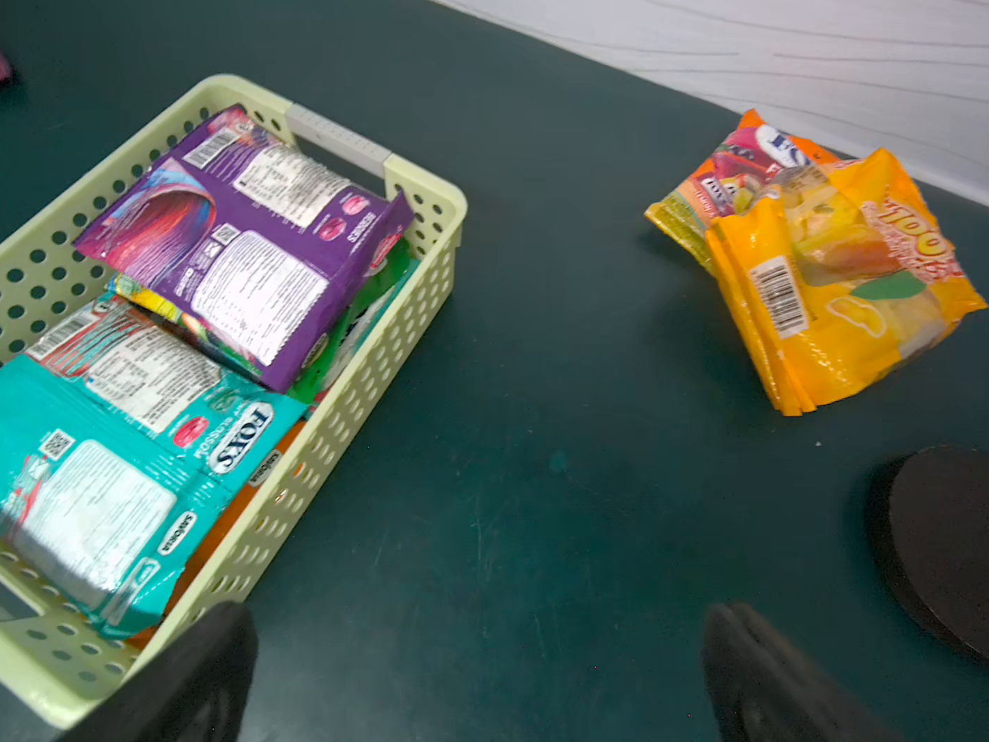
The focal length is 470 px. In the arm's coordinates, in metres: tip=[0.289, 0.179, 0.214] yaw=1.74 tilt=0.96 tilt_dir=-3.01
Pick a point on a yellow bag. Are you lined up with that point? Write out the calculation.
Yellow bag: at (846, 287)
Going straight down, the gripper lands at: (453, 636)
Error right in the picture ≈ 0.253 m
Error up in the picture ≈ 0.191 m
Picture right, in the arm's axes = (cos(yaw), sin(yaw)) = (cos(1.74), sin(1.74)) = (-0.168, 0.986)
Picture up, in the arm's axes = (-sin(yaw), cos(yaw)) = (-0.986, -0.168)
Move = error right × picture right + error up × picture up = 0.253 × (-0.168, 0.986) + 0.191 × (-0.986, -0.168) = (-0.231, 0.217) m
Target = tip + move = (0.289, 0.179) + (-0.231, 0.217) = (0.058, 0.396) m
Length of the move = √((-0.231)² + 0.217²) = 0.317 m
Lined up (within 0.02 m)? 0.317 ≥ 0.02, so no
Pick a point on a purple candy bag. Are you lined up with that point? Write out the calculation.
Purple candy bag: at (253, 237)
Going straight down, the gripper lands at: (453, 636)
Error right in the picture ≈ -0.132 m
Error up in the picture ≈ 0.202 m
Picture right, in the arm's axes = (cos(yaw), sin(yaw)) = (cos(1.74), sin(1.74)) = (-0.168, 0.986)
Picture up, in the arm's axes = (-sin(yaw), cos(yaw)) = (-0.986, -0.168)
Move = error right × picture right + error up × picture up = -0.132 × (-0.168, 0.986) + 0.202 × (-0.986, -0.168) = (-0.177, -0.164) m
Target = tip + move = (0.289, 0.179) + (-0.177, -0.164) = (0.112, 0.015) m
Length of the move = √((-0.177)² + (-0.164)²) = 0.241 m
Lined up (within 0.02 m)? 0.241 ≥ 0.02, so no
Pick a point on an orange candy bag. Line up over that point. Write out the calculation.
Orange candy bag: at (758, 152)
Going straight down, the gripper lands at: (453, 636)
Error right in the picture ≈ 0.250 m
Error up in the picture ≈ 0.341 m
Picture right, in the arm's axes = (cos(yaw), sin(yaw)) = (cos(1.74), sin(1.74)) = (-0.168, 0.986)
Picture up, in the arm's axes = (-sin(yaw), cos(yaw)) = (-0.986, -0.168)
Move = error right × picture right + error up × picture up = 0.250 × (-0.168, 0.986) + 0.341 × (-0.986, -0.168) = (-0.378, 0.189) m
Target = tip + move = (0.289, 0.179) + (-0.378, 0.189) = (-0.089, 0.368) m
Length of the move = √((-0.378)² + 0.189²) = 0.423 m
Lined up to begin with (within 0.02 m)? 0.423 ≥ 0.02, so no
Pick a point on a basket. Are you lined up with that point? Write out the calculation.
Basket: at (80, 675)
Going straight down, the gripper lands at: (453, 636)
Error right in the picture ≈ -0.156 m
Error up in the picture ≈ -0.015 m
Picture right, in the arm's axes = (cos(yaw), sin(yaw)) = (cos(1.74), sin(1.74)) = (-0.168, 0.986)
Picture up, in the arm's axes = (-sin(yaw), cos(yaw)) = (-0.986, -0.168)
Move = error right × picture right + error up × picture up = -0.156 × (-0.168, 0.986) + (-0.015) × (-0.986, -0.168) = (0.041, -0.151) m
Target = tip + move = (0.289, 0.179) + (0.041, -0.151) = (0.330, 0.028) m
Length of the move = √(0.041² + (-0.151)²) = 0.156 m
Lined up (within 0.02 m)? 0.156 ≥ 0.02, so no
